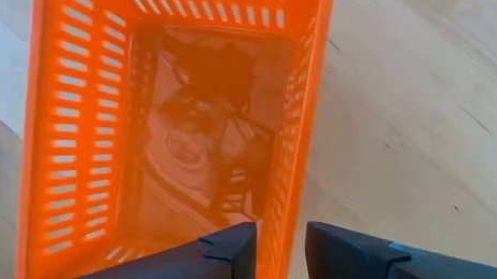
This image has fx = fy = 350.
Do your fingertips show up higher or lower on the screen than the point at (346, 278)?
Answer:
higher
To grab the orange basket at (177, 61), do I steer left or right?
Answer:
left
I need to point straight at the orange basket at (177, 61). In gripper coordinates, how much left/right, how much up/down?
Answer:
5.1 centimeters to the left; 5.0 centimeters up
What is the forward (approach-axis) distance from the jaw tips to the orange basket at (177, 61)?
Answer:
around 10.6 centimeters
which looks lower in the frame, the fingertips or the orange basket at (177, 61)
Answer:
the fingertips
